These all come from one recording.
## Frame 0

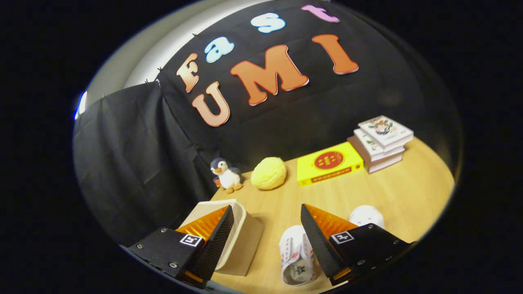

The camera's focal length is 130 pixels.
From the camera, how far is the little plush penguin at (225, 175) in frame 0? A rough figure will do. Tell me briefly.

Estimated at 678 mm.

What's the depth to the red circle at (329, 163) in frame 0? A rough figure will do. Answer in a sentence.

It's roughly 474 mm from the lens.

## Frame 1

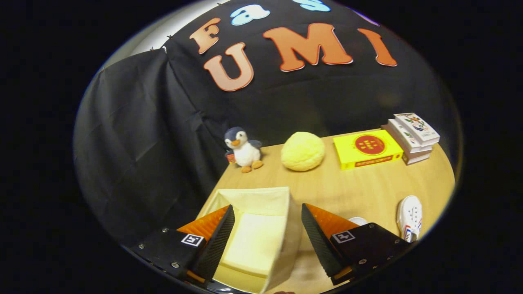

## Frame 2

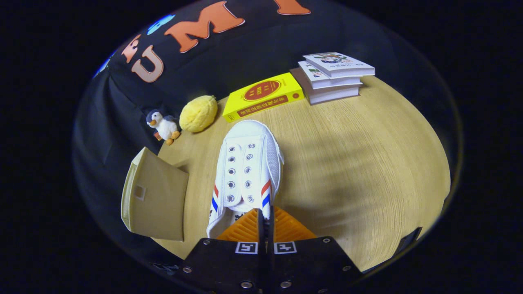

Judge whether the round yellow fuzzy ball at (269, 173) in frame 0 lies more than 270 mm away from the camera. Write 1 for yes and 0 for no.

1

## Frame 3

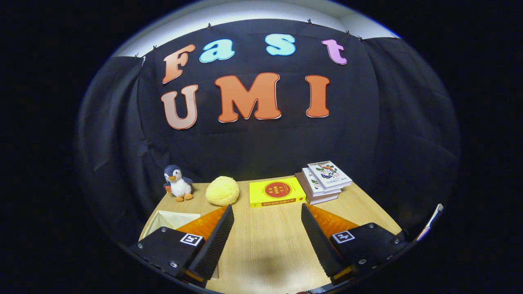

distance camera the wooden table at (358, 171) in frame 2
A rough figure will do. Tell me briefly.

Estimated at 182 mm.

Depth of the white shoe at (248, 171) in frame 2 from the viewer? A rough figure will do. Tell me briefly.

Somewhere near 145 mm.

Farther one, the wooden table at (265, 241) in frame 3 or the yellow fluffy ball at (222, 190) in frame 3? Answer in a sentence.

That would be the yellow fluffy ball.

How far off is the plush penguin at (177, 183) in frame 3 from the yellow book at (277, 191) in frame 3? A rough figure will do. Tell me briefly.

Roughly 505 mm.

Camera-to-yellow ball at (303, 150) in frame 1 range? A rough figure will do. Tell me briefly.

Around 425 mm.

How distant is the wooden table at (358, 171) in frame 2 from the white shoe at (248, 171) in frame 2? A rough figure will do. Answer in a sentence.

That's roughly 178 mm.

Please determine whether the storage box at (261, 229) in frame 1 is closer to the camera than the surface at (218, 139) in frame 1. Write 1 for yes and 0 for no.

1

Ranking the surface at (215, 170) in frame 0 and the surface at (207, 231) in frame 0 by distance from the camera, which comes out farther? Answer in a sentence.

It would be the surface at (215, 170) in frame 0.

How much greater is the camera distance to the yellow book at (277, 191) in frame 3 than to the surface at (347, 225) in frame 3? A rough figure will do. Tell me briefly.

506 mm more distance.

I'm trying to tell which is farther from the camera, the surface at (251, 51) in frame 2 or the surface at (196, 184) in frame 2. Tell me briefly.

Looks like the surface at (251, 51) in frame 2.

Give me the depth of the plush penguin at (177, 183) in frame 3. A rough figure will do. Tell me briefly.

Roughly 570 mm.

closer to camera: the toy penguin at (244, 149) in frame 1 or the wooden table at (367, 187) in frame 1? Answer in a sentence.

I'd say the wooden table.

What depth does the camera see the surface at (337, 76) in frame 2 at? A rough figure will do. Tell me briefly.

234 mm or so.

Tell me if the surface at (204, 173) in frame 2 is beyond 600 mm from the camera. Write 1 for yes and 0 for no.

0

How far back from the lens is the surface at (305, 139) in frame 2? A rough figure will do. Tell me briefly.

Roughly 264 mm from the viewpoint.

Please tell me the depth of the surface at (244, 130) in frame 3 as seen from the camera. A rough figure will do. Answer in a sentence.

It's about 740 mm away.

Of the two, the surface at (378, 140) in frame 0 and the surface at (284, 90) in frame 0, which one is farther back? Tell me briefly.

The surface at (284, 90) in frame 0, by depth.

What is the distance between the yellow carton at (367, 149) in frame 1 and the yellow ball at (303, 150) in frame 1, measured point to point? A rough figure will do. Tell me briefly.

Somewhere around 247 mm.

